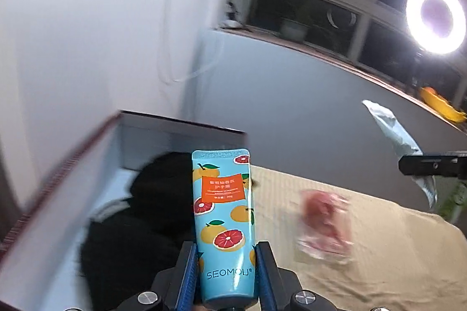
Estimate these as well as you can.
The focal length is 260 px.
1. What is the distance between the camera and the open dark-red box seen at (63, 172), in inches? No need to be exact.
9 inches.
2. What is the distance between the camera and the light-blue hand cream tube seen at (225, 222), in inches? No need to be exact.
5 inches.
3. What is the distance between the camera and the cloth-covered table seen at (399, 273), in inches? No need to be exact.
12 inches.
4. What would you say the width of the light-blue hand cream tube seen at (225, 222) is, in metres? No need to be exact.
0.03 metres.
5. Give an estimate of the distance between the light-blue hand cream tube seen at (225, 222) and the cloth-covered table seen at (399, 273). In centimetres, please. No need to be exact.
36 centimetres.
